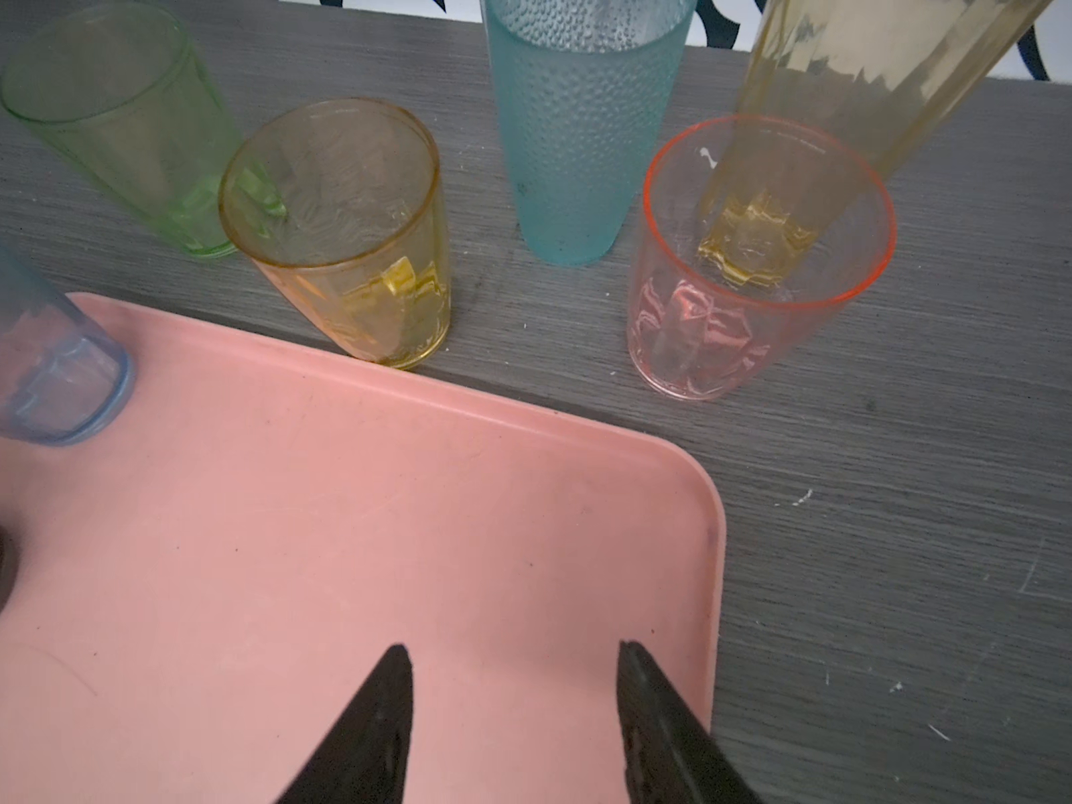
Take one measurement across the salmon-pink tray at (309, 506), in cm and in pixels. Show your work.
Actual span: about 31.8 cm
Edges: (21, 549), (723, 549)
Span in the image = 723 - 21 = 702 px
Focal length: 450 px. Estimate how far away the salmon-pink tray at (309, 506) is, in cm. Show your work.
Distance from the camera = focal length * actual span / span in the image = 450 * 31.8 / 702 = 20.4 cm
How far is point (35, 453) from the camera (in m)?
0.228
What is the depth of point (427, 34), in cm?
35.7
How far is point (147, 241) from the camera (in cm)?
28.3
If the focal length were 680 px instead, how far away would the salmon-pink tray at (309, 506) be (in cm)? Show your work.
Distance from the camera = focal length * actual span / span in the image = 680 * 31.8 / 702 = 30.8 cm
